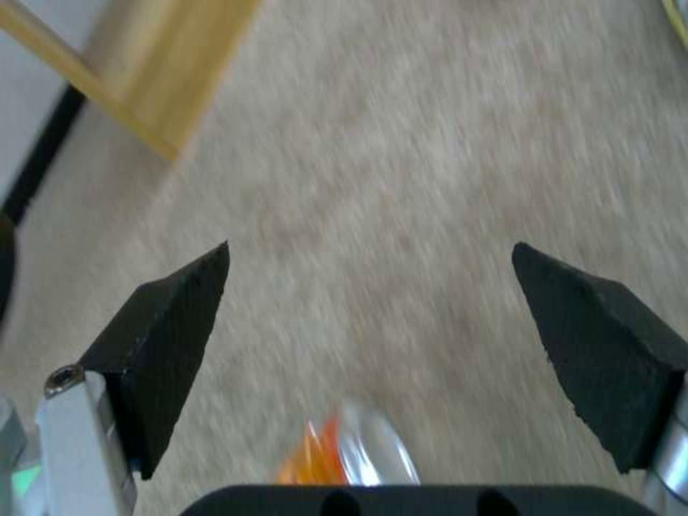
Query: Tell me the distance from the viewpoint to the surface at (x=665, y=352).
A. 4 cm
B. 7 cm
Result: B. 7 cm
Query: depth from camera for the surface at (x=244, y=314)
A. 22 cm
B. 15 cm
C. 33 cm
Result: C. 33 cm
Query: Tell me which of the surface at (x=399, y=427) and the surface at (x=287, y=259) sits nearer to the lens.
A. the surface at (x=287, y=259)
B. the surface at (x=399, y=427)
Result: B. the surface at (x=399, y=427)
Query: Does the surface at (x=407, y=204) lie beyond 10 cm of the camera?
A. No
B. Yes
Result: B. Yes
